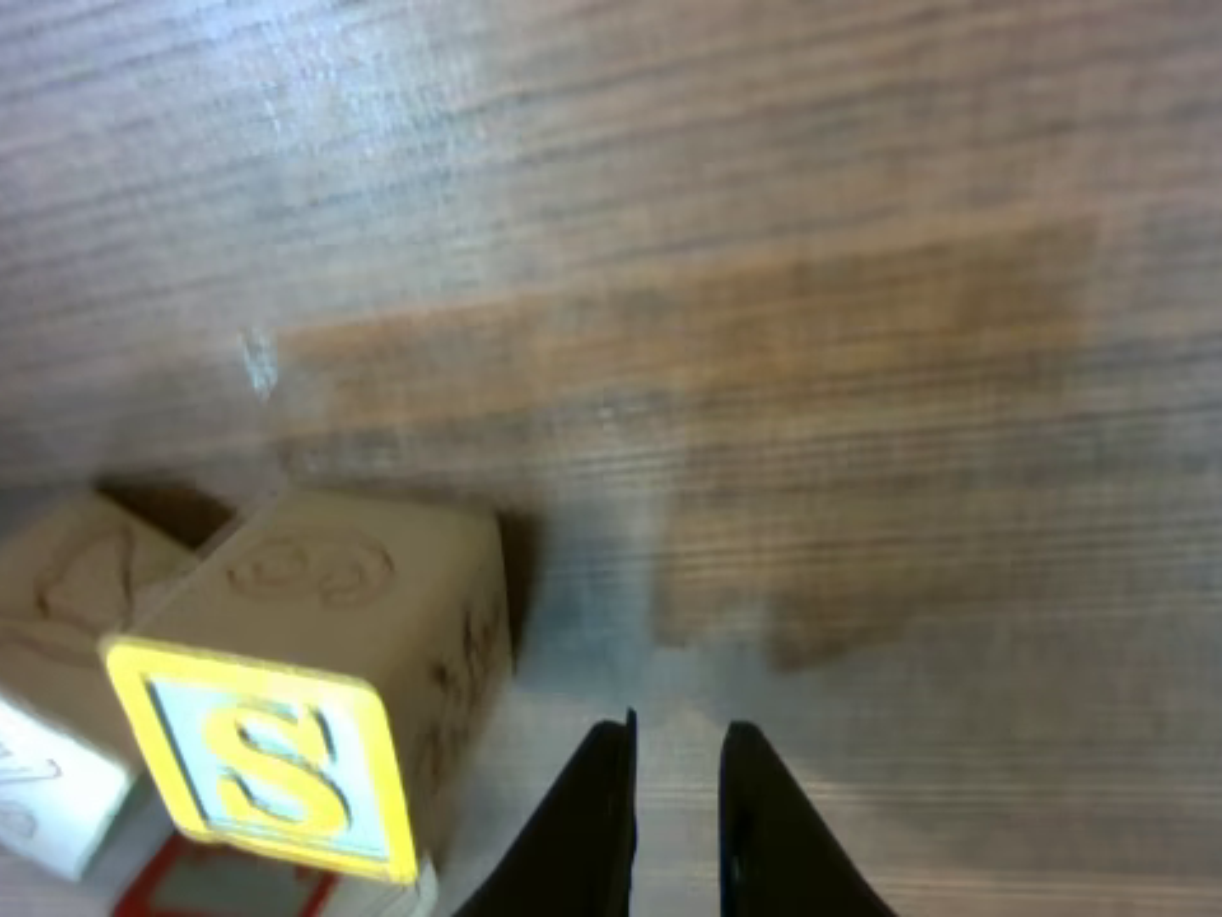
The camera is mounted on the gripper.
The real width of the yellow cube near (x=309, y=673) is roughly four centimetres.
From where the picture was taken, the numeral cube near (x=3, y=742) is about nine centimetres away.
